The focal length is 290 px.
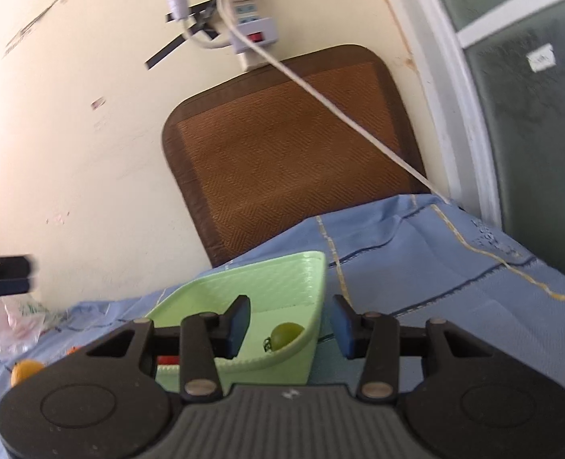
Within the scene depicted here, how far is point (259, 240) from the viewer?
484 millimetres

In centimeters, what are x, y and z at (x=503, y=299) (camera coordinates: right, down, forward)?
(17.0, 5.4, 18.0)

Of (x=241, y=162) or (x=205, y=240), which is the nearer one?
(x=241, y=162)

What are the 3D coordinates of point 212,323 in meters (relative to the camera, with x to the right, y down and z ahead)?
(-0.024, 0.031, 0.095)

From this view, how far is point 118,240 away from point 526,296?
2.008 feet

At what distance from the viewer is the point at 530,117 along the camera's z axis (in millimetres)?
226

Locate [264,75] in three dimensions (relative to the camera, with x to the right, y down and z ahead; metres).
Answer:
(-0.028, -0.232, 0.408)

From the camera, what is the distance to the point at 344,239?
417mm

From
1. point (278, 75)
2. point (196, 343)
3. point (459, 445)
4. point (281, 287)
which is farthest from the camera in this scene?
point (278, 75)

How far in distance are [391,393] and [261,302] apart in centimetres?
26.9

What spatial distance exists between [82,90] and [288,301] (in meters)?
0.550

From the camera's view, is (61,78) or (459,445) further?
(61,78)

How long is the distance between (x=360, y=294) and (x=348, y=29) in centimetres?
41.8

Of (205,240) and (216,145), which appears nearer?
(216,145)

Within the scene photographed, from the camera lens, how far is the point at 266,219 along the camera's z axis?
471 mm

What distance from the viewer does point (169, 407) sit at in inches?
1.92

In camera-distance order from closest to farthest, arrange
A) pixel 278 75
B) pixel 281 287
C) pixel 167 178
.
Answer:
pixel 281 287
pixel 278 75
pixel 167 178

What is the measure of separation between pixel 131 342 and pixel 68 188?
1.930ft

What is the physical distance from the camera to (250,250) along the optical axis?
1.567ft

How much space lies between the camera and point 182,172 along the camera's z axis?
0.454m

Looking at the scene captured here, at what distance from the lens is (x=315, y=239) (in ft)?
1.479

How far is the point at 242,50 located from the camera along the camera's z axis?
1.221ft
